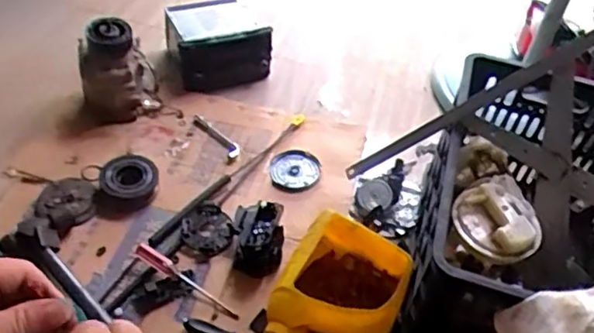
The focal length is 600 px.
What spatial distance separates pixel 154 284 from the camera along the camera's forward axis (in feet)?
3.028

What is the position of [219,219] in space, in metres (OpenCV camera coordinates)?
(-0.134, 0.092, 1.043)

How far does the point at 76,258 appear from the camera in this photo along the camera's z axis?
3.198 feet

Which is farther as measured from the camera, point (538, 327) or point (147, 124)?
point (147, 124)

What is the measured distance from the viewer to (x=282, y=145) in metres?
1.227

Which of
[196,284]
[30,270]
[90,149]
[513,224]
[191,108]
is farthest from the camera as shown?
[191,108]

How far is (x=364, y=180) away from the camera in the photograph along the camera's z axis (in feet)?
3.853

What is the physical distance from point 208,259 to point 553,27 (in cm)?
97.6

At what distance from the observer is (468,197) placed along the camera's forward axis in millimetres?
853

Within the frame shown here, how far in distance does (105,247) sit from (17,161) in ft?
0.970

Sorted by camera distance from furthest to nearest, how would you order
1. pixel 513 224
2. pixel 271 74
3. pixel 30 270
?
pixel 271 74
pixel 513 224
pixel 30 270

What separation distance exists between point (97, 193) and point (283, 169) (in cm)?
34.8

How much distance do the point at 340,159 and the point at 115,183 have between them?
457 mm

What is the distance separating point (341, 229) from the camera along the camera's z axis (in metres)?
0.970

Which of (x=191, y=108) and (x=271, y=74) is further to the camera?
(x=271, y=74)

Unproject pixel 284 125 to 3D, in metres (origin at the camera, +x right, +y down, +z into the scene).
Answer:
(-0.027, -0.088, 1.272)

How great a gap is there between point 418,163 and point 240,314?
543mm

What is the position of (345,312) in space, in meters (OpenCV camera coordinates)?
(0.072, 0.217, 0.894)

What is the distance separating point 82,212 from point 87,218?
13 mm

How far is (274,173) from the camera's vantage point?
3.755ft

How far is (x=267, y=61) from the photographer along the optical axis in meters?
1.321

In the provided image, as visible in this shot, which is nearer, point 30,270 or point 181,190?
point 30,270

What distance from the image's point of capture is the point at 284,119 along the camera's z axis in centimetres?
126.9
